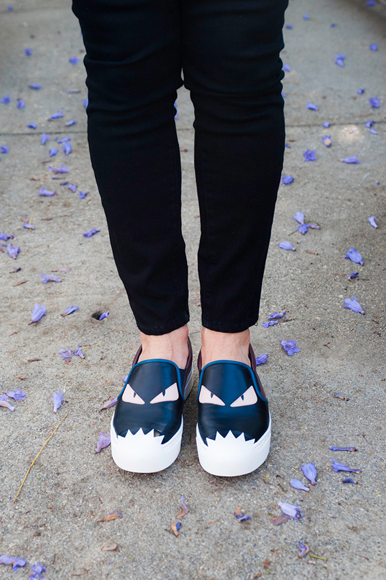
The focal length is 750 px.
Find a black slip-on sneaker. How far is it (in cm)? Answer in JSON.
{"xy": [150, 415], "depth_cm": 110.5}
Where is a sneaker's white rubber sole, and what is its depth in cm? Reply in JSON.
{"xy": [146, 447], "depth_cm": 107.7}
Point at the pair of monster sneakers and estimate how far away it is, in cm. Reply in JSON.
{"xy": [216, 420], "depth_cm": 110.0}
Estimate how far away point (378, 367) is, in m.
1.293
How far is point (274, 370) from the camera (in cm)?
130.0
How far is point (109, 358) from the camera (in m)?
1.338
